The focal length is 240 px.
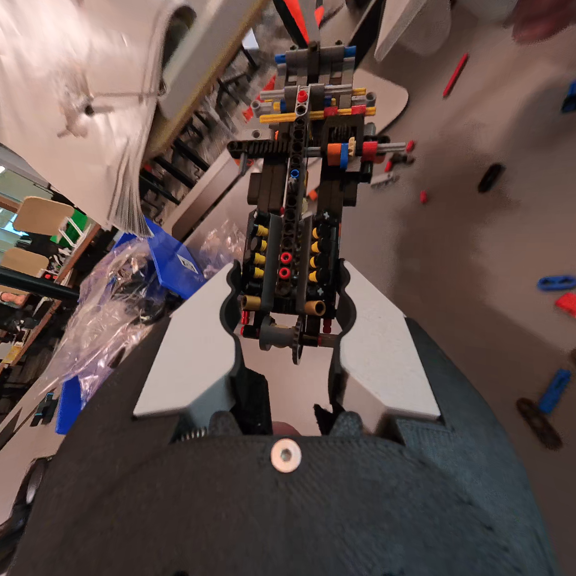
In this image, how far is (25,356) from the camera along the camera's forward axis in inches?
95.18

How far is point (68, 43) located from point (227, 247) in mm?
244

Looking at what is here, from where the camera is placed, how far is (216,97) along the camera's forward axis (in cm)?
347.6

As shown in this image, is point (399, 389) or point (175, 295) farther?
point (175, 295)

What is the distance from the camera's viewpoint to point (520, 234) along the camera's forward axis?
6.41 inches

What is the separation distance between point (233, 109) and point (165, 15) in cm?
372.0

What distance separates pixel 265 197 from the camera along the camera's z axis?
0.487 feet

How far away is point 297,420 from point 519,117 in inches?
12.05

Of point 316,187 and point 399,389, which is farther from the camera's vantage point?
point 316,187

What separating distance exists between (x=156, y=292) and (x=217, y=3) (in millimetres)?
267

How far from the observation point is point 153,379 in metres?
0.07

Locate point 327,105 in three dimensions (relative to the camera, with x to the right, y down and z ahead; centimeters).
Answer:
(2.5, -11.6, 15.4)

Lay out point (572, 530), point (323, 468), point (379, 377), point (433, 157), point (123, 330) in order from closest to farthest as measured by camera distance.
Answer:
1. point (323, 468)
2. point (379, 377)
3. point (572, 530)
4. point (433, 157)
5. point (123, 330)

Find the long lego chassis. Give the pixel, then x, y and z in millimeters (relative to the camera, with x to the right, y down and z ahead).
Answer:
[296,218], at (4, -38, 131)

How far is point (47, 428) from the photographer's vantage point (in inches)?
24.69

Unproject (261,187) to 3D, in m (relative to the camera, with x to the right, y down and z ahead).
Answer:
(-0.017, -0.063, 0.151)

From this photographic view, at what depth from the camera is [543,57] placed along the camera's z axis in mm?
197

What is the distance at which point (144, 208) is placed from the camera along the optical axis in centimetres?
374.3
